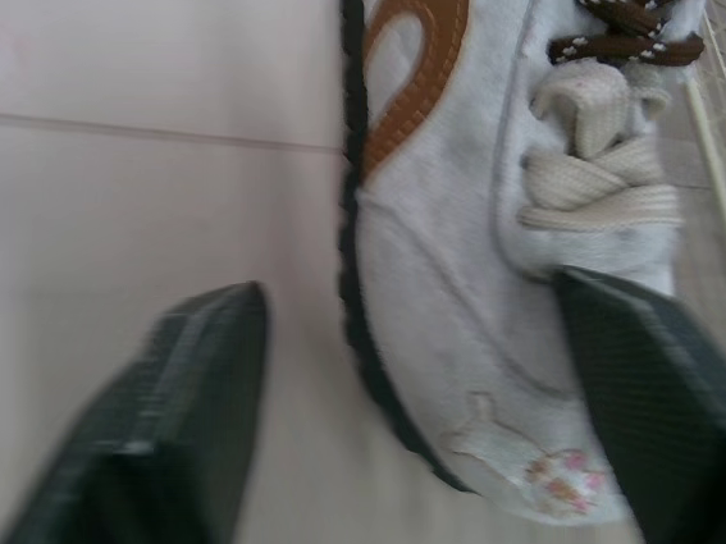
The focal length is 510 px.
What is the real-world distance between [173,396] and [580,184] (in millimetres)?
83

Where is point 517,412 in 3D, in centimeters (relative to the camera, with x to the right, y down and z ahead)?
(3.0, 2.7, 9.9)

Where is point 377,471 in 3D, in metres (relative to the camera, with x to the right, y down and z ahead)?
(0.004, 0.049, 0.125)

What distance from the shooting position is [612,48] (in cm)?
10.3

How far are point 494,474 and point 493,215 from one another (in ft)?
0.168

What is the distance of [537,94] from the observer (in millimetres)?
103

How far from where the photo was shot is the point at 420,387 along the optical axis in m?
0.104

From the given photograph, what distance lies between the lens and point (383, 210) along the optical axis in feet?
0.340

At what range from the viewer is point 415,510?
129mm

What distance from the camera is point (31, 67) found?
112 mm

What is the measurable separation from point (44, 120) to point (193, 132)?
1.28 inches

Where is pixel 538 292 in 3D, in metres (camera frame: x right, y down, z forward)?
(0.035, 0.004, 0.102)

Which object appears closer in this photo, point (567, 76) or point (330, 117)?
point (567, 76)

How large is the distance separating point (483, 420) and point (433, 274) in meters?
0.031

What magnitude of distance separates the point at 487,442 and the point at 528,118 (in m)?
0.066

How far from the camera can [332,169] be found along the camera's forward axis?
0.141 metres

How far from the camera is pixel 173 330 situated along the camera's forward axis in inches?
2.83

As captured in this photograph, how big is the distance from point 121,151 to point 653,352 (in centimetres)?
11.5

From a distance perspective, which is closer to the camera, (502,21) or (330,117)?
(502,21)

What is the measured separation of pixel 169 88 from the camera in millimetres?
125
